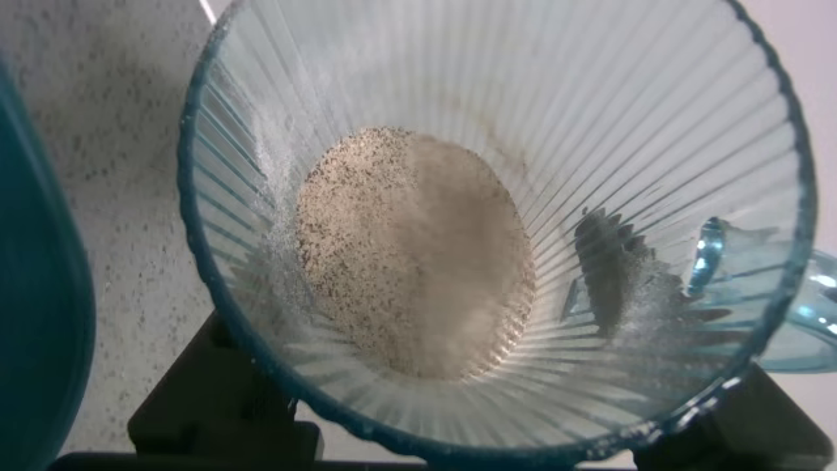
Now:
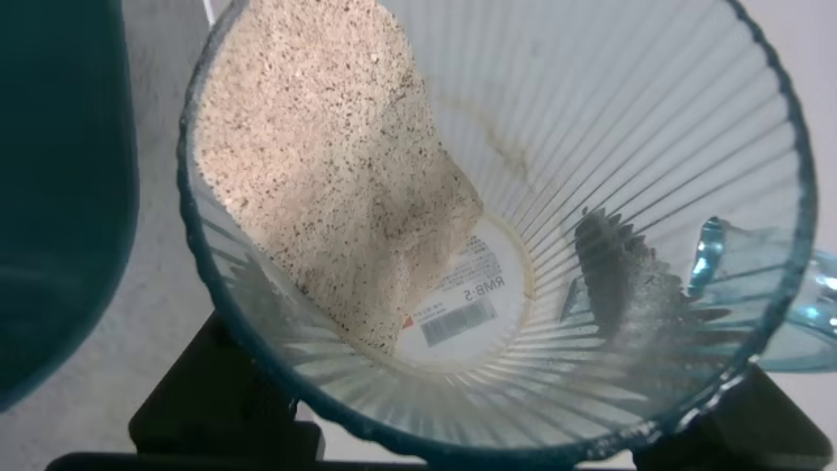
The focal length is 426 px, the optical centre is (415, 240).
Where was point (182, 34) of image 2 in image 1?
[173, 25]
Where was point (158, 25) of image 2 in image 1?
[140, 21]
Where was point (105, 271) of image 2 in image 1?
[68, 374]
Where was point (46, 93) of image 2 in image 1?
out of view
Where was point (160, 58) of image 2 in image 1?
[150, 60]
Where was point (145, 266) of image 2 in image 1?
[184, 296]
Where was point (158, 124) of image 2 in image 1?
[165, 138]
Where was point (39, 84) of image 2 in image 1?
out of view
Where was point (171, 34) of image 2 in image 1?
[159, 28]
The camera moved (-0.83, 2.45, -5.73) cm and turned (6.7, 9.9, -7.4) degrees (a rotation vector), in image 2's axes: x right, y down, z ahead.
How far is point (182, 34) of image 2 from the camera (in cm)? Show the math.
Match in image 1: (173, 25)
Lens distortion: small
With the camera's turn undone = (173, 25) rotated by (-6.7, -9.9, 7.4) degrees = (113, 29)
Parallax in x = 113 − 182 = -69 px
Pixels from centre = 113 − 415 = -302 px
Depth = (focal length × move right − pixels from centre × move ahead) / parallax = (426 × (-0.83) − (-302) × (-5.73)) / (-69) = (-353.58 − 1730.46) / (-69) = -2084.04 / (-69) = 30.2 cm
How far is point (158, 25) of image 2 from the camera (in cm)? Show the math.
Match in image 1: (140, 21)
Lens distortion: small
With the camera's turn undone = (140, 21) rotated by (-6.7, -9.9, 7.4) degrees = (75, 17)
Parallax in x = 75 − 158 = -83 px
Pixels from centre = 75 − 415 = -340 px
Depth = (focal length × move right − pixels from centre × move ahead) / parallax = (426 × (-0.83) − (-340) × (-5.73)) / (-83) = (-353.58 − 1948.2) / (-83) = -2301.78 / (-83) = 27.7 cm
